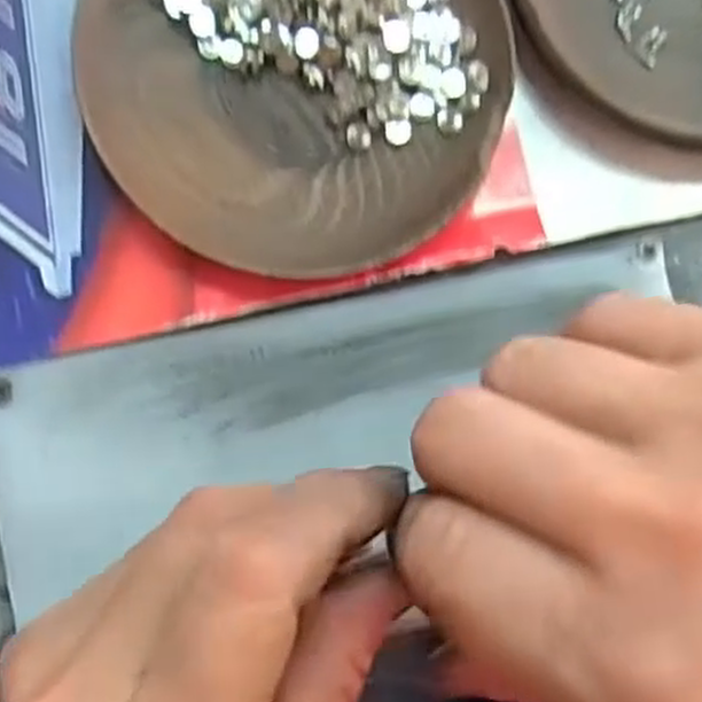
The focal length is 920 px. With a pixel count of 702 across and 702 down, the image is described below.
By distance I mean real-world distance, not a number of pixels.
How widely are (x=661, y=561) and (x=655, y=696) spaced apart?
19 millimetres

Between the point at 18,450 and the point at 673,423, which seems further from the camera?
the point at 18,450

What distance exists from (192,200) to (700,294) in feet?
0.493

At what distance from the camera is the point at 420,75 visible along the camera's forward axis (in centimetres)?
26.0

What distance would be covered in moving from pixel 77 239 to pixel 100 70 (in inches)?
1.80

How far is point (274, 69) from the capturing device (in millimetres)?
266

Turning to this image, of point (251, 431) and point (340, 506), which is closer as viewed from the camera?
point (340, 506)

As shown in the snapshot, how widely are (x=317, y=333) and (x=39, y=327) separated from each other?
0.077 meters

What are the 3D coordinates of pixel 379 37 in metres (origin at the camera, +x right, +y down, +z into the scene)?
(0.008, -0.085, 0.256)

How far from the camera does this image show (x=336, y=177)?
0.862ft

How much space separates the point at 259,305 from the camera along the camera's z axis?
261 mm

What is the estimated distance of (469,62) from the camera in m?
0.260

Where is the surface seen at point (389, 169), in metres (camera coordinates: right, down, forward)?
(0.011, -0.051, 0.263)

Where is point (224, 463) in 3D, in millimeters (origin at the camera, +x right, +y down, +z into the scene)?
(-34, 31, 251)

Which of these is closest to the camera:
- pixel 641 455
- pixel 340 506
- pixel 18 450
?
pixel 641 455

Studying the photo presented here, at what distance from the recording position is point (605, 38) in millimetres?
267

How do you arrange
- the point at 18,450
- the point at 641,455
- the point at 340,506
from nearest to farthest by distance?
the point at 641,455 → the point at 340,506 → the point at 18,450

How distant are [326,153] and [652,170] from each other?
0.312 feet

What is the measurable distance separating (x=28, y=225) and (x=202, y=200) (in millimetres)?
50

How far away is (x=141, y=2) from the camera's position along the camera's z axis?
25.8cm

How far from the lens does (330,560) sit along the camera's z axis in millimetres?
162

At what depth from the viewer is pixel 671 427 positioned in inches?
5.53
